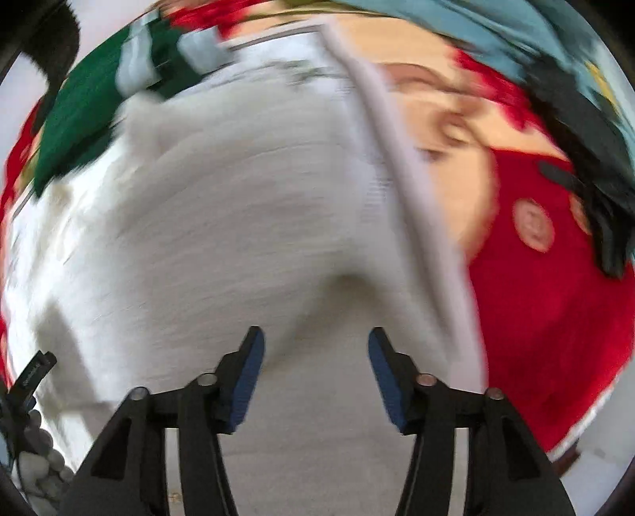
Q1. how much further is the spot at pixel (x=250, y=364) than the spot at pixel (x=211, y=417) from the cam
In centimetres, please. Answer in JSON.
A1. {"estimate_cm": 2.7}

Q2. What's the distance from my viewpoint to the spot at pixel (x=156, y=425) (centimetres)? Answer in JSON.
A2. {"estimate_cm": 5.7}

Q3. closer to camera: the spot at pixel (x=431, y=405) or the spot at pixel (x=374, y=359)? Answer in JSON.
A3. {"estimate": "spot at pixel (x=431, y=405)"}

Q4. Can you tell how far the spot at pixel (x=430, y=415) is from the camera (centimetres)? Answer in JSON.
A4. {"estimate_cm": 5.9}

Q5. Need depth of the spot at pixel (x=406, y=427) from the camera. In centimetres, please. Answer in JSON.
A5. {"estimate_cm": 6.3}

